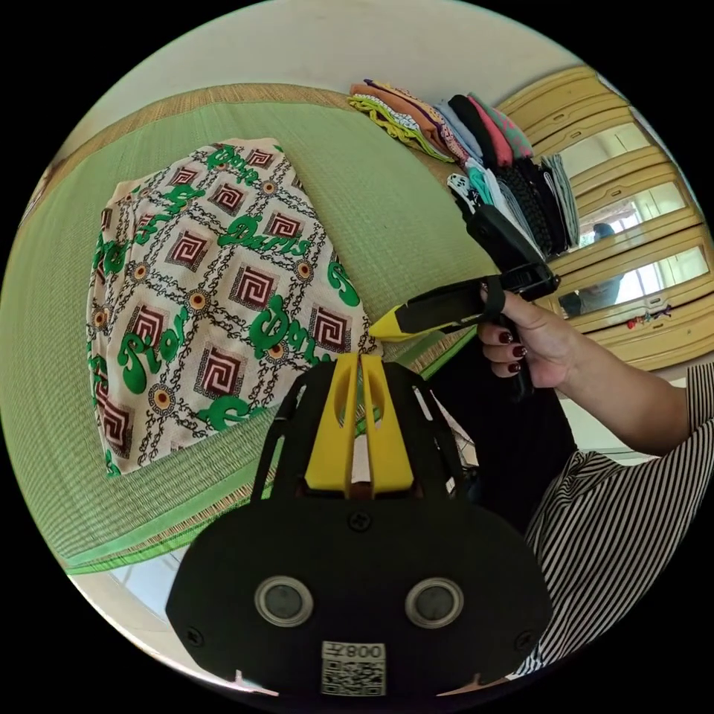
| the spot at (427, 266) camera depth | 28.0 centimetres |
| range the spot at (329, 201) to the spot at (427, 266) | 16.5 centimetres |
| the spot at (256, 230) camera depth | 17.6 centimetres |
